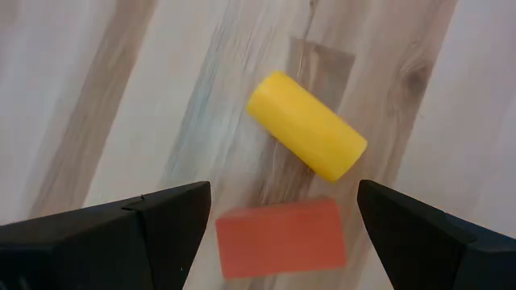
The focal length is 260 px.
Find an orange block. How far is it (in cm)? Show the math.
Location: (284, 238)
Opposite edges: (218, 247), (341, 231)
Apparent size = √((341 - 218)² + (247 - 231)²) = 124 px
Actual size ≈ 6.4 cm
Distance from the camera = focal length · actual size / apparent size = 260 · 6.4 / 124 = 13.4 cm
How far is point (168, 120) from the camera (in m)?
0.174
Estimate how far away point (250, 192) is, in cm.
16.9
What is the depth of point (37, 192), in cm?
18.1
